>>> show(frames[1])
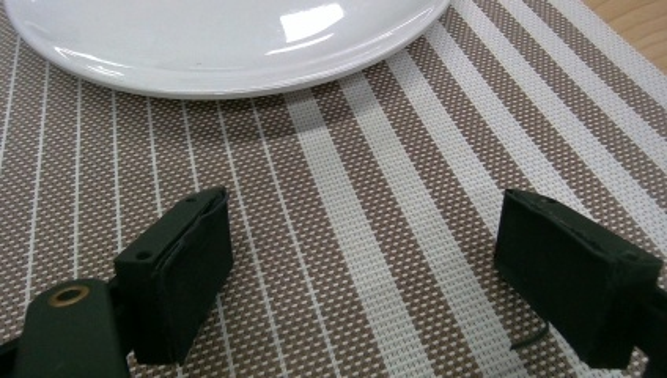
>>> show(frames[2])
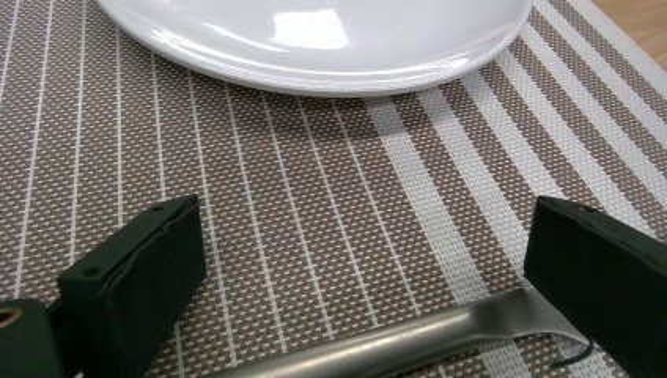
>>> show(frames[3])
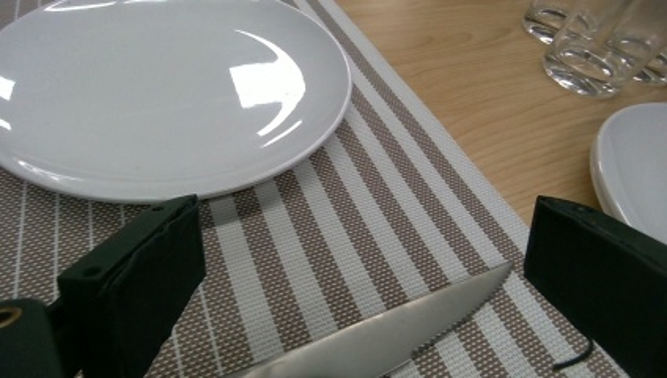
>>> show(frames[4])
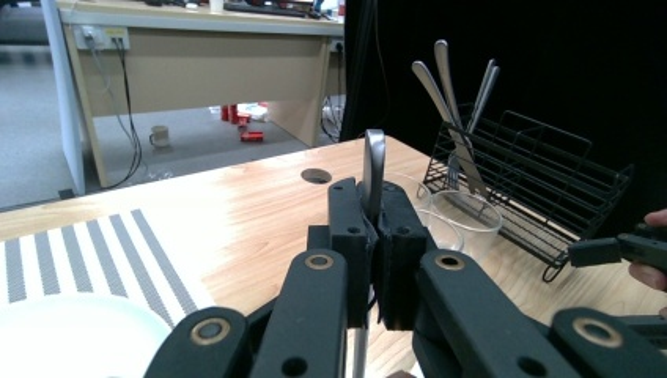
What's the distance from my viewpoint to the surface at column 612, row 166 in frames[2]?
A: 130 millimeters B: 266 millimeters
A
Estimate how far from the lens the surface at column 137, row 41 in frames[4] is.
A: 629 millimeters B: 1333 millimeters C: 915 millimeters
B
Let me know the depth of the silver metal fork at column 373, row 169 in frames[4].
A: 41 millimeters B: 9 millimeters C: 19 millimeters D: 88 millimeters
D
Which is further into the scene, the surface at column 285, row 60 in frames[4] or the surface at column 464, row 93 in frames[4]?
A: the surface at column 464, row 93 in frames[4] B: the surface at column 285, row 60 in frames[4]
B
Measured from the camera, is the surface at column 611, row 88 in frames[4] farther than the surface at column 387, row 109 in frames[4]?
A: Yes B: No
B
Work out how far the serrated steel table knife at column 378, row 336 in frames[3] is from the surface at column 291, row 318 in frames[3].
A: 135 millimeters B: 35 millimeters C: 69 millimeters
B
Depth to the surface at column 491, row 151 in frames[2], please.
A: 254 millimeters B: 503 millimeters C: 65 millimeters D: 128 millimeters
D
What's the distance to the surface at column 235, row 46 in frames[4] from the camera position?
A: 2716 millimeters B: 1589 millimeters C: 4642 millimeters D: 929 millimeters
B
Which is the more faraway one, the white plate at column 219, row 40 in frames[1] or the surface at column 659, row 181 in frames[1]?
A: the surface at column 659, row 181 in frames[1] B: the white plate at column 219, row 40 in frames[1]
B
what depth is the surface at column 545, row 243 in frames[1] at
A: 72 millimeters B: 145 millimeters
A
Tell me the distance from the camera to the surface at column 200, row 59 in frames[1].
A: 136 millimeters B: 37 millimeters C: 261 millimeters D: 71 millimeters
A
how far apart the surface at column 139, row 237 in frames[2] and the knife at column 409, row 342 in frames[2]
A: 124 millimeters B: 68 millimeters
B
